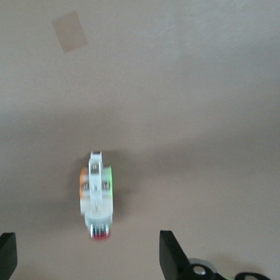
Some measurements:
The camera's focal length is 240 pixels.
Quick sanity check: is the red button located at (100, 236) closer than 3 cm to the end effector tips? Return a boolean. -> False
